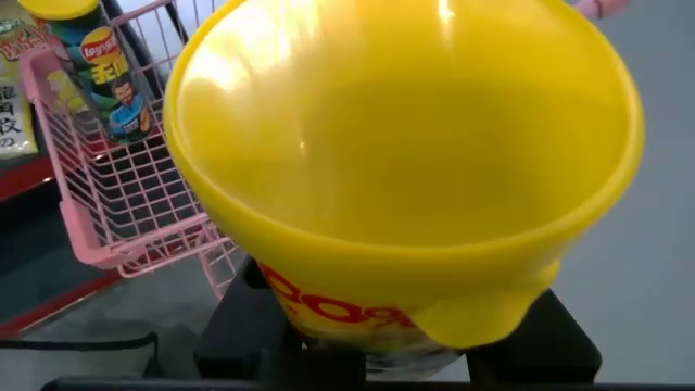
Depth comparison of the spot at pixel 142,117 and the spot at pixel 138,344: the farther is the spot at pixel 138,344.
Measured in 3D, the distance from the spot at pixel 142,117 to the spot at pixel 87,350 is 0.767 m.
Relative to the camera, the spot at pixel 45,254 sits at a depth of 0.918 m.
